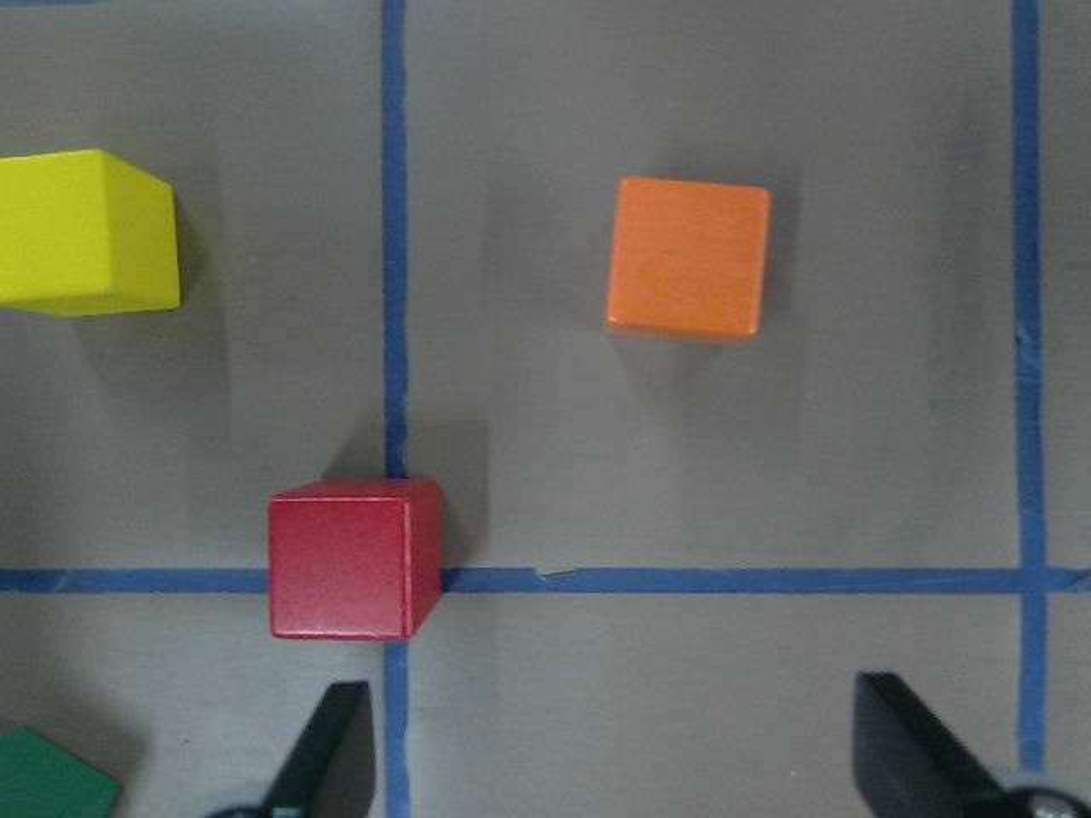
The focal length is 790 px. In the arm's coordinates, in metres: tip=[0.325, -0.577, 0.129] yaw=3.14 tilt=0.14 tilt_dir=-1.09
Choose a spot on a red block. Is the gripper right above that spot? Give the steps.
Red block: pixel (353, 561)
Going straight down, the gripper lands at: (607, 578)
Gap right in the image ≈ -0.078 m
Gap up in the image ≈ 0.015 m
Image right, in the arm's axes = (cos(yaw), sin(yaw)) = (cos(3.14), sin(3.14)) = (-1.000, 0.002)
Image up, in the arm's axes = (-sin(yaw), cos(yaw)) = (-0.002, -1.000)
Move = gap right × image right + gap up × image up = -0.078 × (-1.000, 0.002) + 0.015 × (-0.002, -1.000) = (0.078, -0.015) m
Goal = tip + move = (0.325, -0.577) + (0.078, -0.015) = (0.403, -0.592) m
Length of the move = √(0.078² + (-0.015)²) = 0.079 m
Lined up (within 0.02 m)? 0.079 ≥ 0.02, so no
